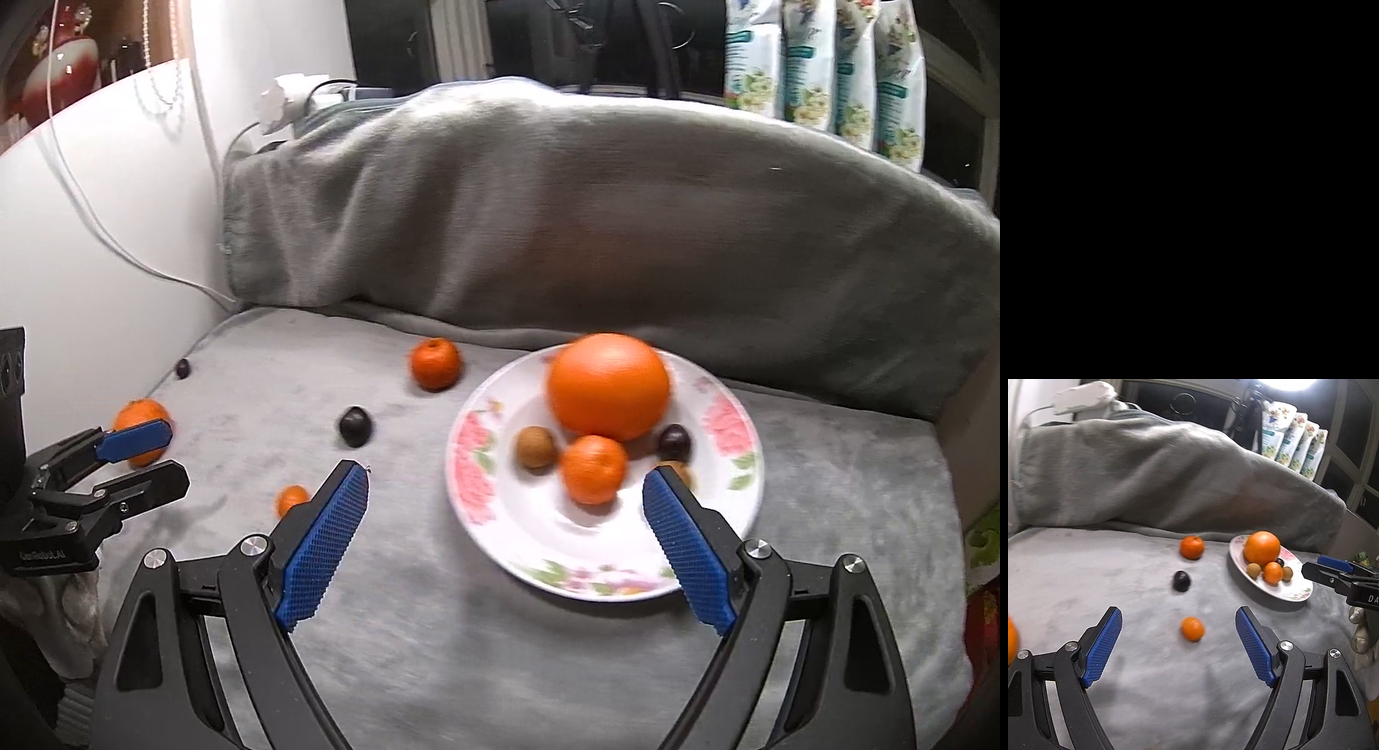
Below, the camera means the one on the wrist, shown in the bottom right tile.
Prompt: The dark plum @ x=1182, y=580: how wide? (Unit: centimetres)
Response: 2.5 centimetres

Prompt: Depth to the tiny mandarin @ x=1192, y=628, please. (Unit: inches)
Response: 7.4 inches

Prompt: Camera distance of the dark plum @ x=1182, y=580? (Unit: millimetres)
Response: 242 millimetres

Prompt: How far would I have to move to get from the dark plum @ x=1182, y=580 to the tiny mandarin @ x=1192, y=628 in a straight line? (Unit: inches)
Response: 2.8 inches

